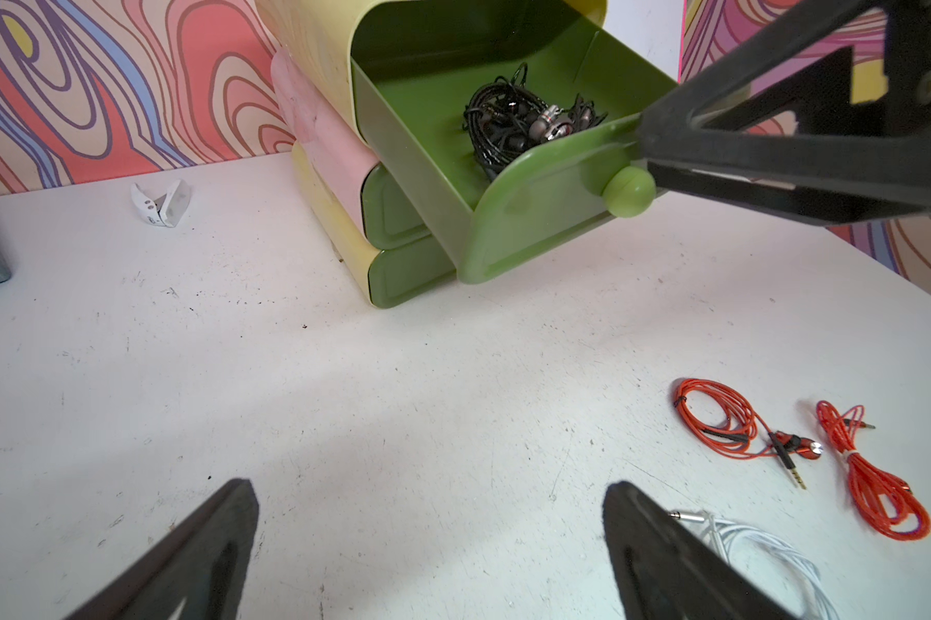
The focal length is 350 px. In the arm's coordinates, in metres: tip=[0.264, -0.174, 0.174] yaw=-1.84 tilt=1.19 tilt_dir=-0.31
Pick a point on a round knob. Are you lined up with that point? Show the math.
Round knob: at (631, 191)
Spot straight below the gripper: (416, 573)
Error right in the image ≈ 0.089 m
Error up in the image ≈ 0.118 m
Image right, in the arm's axes = (cos(yaw), sin(yaw)) = (cos(-1.84), sin(-1.84)) = (-0.266, -0.964)
Image up, in the arm's axes = (-sin(yaw), cos(yaw)) = (0.964, -0.266)
Move = error right × image right + error up × image up = 0.089 × (-0.266, -0.964) + 0.118 × (0.964, -0.266) = (0.090, -0.117) m
New position = tip + move = (0.264, -0.174) + (0.090, -0.117) = (0.354, -0.291) m
Distance to move = √(0.090² + (-0.117)²) = 0.148 m
Lined up (within 0.02 m)? 0.148 ≥ 0.02, so no
